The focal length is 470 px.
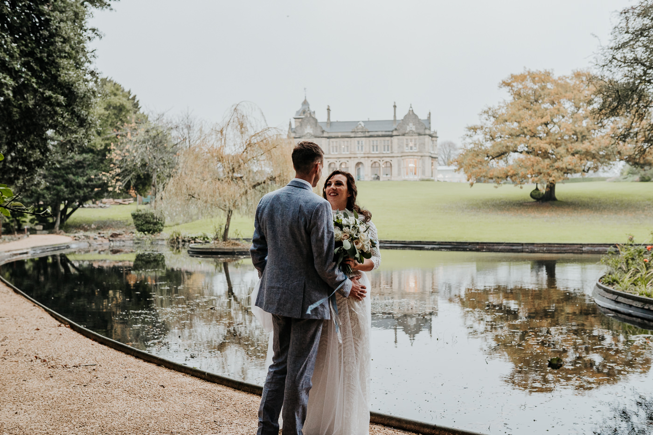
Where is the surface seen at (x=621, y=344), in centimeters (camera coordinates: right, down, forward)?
(342, 148, 542)

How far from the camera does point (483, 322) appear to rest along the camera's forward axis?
6.59m

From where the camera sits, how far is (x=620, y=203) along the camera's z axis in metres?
30.3

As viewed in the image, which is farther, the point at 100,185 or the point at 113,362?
the point at 100,185

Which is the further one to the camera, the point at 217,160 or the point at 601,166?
the point at 601,166

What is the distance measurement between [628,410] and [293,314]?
2.81 metres

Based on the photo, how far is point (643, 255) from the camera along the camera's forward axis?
860 centimetres

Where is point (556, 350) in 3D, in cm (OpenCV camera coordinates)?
(258, 149, 522)

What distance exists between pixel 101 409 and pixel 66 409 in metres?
0.26

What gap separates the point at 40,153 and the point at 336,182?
11.3 m

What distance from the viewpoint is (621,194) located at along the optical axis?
34031 millimetres

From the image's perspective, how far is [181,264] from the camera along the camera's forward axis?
1405 centimetres

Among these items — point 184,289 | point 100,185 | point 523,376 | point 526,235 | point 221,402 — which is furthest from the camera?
point 100,185

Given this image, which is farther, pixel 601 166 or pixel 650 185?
pixel 650 185

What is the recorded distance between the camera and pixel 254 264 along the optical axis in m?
2.85

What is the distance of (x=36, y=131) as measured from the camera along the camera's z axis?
11.1m

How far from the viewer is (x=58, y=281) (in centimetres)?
1086

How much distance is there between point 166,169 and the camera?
1064 inches

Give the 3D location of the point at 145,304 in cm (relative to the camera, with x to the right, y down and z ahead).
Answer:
(-311, 150, 802)

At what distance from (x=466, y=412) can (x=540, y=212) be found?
93.0 feet

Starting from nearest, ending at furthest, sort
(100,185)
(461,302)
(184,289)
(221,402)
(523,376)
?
(221,402)
(523,376)
(461,302)
(184,289)
(100,185)

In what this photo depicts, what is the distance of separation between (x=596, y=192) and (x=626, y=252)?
31906mm

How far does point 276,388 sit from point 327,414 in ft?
1.37
